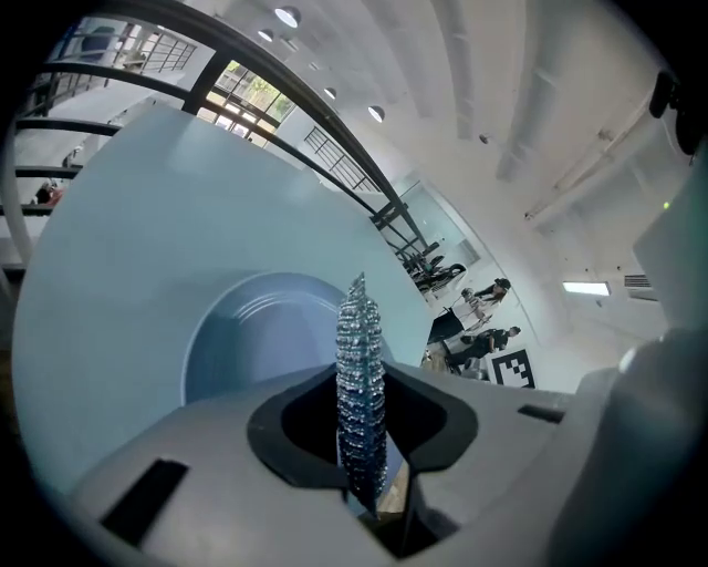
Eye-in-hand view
<question>distance from camera to the spot at pixel (241, 298), in m?</question>
<answer>0.129</answer>
<question>Distance of the spot at pixel (391, 317) from the lens, in m?</question>
<answer>0.438</answer>
<question>Could you estimate how far the spot at pixel (404, 303) is from the camera, in m?</question>
<answer>0.605</answer>
<question>What's the distance to the spot at pixel (464, 144) from the camera position, in m?</question>
<answer>3.308</answer>
